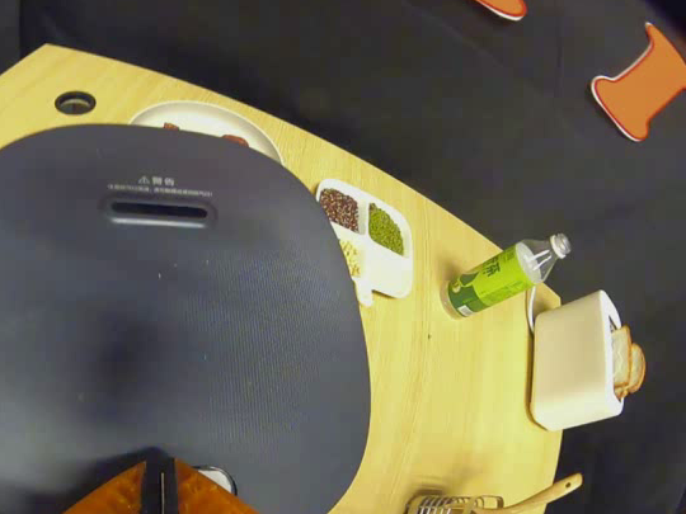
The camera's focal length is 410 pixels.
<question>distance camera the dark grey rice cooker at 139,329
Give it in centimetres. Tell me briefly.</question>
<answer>Depth: 14.9 cm.</answer>
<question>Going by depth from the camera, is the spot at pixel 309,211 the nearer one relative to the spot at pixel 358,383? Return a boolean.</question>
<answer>false</answer>
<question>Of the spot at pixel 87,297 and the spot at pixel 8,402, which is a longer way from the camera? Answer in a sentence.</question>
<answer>The spot at pixel 87,297 is further.</answer>
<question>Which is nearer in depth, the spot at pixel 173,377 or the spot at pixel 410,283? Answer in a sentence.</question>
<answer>The spot at pixel 173,377 is closest.</answer>
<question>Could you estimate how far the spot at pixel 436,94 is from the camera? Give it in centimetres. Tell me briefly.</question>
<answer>57.1 cm from the camera.</answer>
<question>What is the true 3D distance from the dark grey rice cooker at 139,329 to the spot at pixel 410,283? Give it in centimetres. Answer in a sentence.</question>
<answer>It comes to 43.8 cm.</answer>
